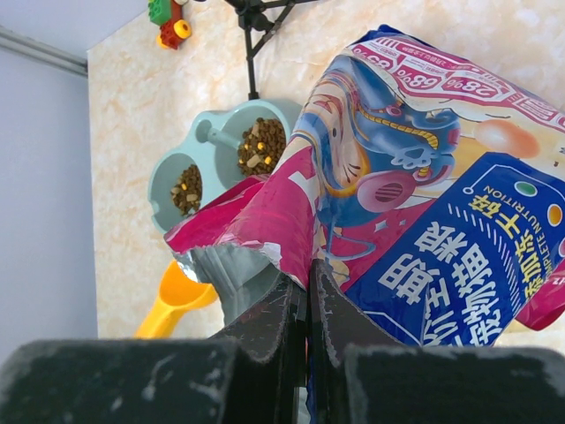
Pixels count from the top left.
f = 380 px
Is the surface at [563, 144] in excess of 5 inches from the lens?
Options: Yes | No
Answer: Yes
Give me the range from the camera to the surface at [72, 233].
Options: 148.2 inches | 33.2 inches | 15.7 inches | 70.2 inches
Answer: 33.2 inches
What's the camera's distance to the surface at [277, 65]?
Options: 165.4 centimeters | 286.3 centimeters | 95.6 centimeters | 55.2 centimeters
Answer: 55.2 centimeters
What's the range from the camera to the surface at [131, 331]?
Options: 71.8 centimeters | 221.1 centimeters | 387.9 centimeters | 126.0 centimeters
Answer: 71.8 centimeters
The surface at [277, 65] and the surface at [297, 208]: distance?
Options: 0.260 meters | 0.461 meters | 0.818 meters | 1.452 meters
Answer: 0.461 meters
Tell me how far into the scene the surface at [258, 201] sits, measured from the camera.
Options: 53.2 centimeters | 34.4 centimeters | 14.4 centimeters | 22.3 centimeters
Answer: 14.4 centimeters
